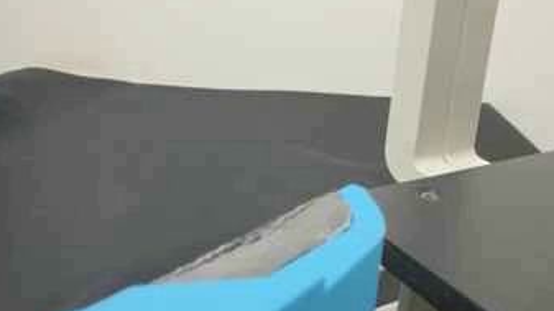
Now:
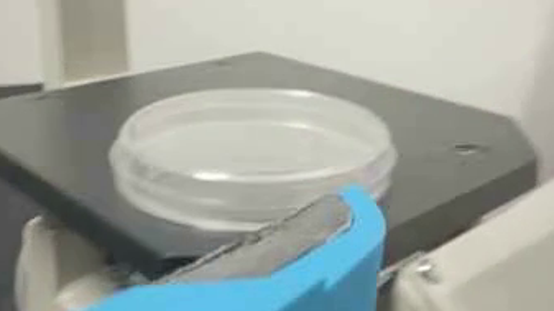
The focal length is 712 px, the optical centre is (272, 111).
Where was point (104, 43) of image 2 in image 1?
[458, 122]
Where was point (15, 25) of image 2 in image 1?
[249, 33]
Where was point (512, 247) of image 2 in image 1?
out of view
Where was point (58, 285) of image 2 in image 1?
out of view
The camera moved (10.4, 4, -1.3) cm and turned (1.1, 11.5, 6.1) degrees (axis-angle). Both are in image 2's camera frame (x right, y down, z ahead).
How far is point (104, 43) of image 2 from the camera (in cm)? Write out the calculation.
In image 1: (458, 122)
Lens distortion: small
With the camera's turn undone = (458, 122) rotated by (-1.1, -11.5, -6.1) degrees = (312, 123)
Disparity in x = 312 - 104 = 208 px
Pixels from centre = 312 - 272 = 40 px
Depth = (focal length * move right - pixels from centre * move ahead) / disparity = (712 * 10.4 - 40 * (-1.3)) / 208 = (7404.8 - (-52)) / 208 = 7456.8 / 208 = 35.9 cm
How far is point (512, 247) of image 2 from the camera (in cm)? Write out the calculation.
In image 1: out of view, so can't triangulate
Estimated depth ≈ 18.8 cm
